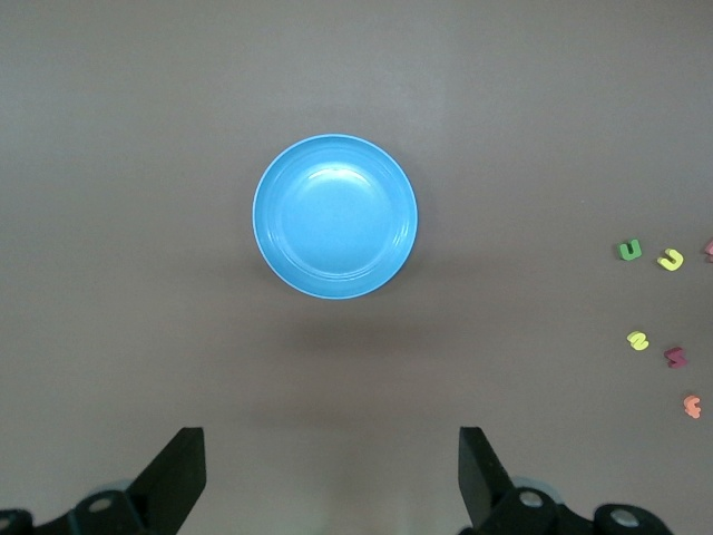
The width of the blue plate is 19.7 cm.
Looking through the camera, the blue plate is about 53.6 cm away.
